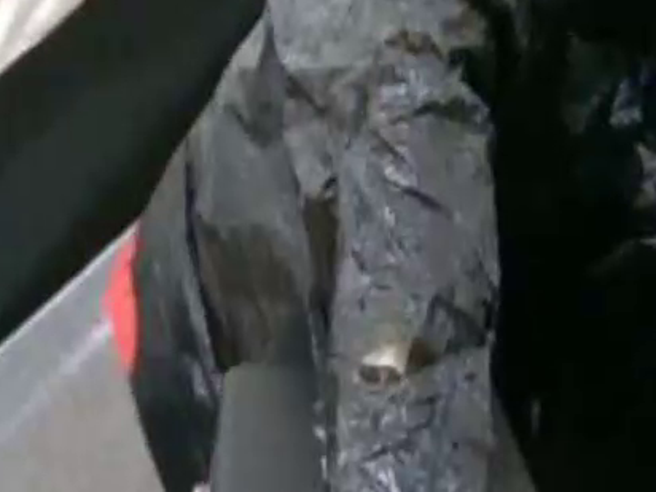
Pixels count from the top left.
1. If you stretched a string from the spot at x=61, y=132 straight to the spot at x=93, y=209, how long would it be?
50 mm
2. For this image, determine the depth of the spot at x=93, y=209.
493 mm
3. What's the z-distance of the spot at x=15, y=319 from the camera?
459 mm
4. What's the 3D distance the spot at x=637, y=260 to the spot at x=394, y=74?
97 mm
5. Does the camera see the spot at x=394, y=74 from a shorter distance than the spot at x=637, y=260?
yes
